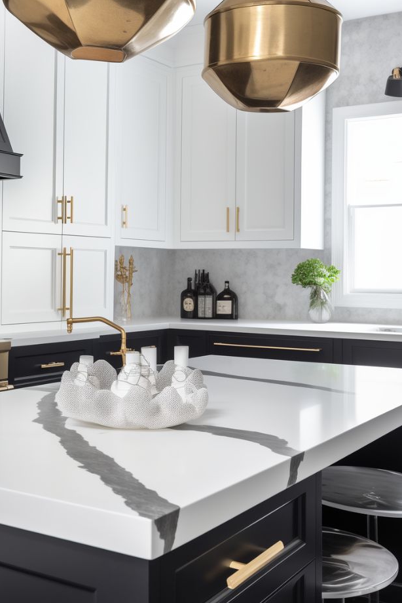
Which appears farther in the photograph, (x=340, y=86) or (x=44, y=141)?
(x=340, y=86)

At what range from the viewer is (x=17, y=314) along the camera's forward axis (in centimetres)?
371

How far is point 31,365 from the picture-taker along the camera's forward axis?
3.69 metres

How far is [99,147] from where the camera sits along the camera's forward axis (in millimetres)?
4252

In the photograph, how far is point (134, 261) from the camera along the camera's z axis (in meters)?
5.40

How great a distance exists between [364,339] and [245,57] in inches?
107

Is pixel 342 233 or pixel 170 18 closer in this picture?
pixel 170 18

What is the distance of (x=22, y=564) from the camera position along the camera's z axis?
1.11m

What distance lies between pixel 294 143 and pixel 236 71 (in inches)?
116

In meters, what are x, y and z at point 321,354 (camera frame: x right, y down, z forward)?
(0.68, 0.30, 4.49)

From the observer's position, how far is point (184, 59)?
5125 millimetres

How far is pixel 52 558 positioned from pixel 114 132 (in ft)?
11.7

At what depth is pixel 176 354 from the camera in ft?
5.98

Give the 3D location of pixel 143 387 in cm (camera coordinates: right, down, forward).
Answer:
(-12, 17, 154)

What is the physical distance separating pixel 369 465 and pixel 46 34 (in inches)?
72.6

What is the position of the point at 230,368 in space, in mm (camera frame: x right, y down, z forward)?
(97, 221, 2613)

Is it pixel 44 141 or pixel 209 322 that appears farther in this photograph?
pixel 209 322

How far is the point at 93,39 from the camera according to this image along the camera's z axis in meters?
1.37

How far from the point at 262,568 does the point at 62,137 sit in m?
3.04

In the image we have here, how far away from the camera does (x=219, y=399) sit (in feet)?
6.44

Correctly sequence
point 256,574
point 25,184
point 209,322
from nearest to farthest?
1. point 256,574
2. point 25,184
3. point 209,322

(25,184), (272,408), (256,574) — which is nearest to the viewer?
(256,574)

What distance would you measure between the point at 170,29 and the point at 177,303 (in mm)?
4346
